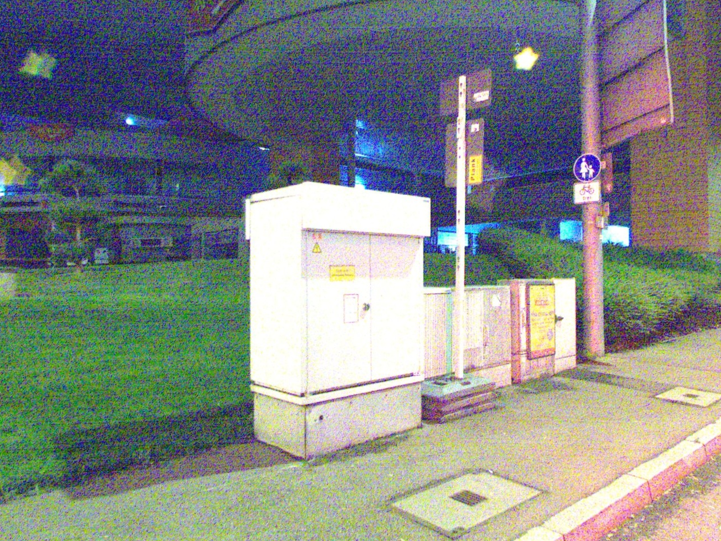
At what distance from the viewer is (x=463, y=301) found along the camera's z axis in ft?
18.8

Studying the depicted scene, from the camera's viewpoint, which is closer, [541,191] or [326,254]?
[326,254]

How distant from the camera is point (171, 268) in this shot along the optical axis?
12307 mm

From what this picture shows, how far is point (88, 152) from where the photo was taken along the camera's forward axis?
156 feet

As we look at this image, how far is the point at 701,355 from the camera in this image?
822 cm

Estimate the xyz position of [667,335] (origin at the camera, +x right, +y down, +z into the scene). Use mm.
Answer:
(5876, 1185, 10504)

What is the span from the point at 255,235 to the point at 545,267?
845 centimetres

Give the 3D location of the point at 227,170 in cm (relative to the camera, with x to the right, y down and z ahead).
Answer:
(-1274, -925, 5265)

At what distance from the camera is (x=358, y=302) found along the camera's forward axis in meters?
4.25

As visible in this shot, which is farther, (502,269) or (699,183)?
(699,183)

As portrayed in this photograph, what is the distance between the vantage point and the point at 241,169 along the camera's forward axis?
5368 centimetres

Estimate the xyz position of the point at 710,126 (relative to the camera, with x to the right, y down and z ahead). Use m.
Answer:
(15.13, -5.99, 23.63)

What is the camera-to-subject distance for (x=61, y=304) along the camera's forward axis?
6.91m

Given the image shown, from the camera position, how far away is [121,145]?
48191 millimetres

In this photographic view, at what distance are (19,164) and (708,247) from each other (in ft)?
188

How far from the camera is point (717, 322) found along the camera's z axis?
41.3 ft

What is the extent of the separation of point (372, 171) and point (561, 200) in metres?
26.8

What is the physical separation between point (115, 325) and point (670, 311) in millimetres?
9609

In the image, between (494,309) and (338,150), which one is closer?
(494,309)

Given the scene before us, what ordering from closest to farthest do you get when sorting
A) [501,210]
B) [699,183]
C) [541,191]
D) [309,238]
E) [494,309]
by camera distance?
1. [309,238]
2. [494,309]
3. [699,183]
4. [541,191]
5. [501,210]

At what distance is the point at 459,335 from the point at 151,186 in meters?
59.7

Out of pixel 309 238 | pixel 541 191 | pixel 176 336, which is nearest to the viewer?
pixel 309 238

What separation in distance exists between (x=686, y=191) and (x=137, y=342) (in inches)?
993
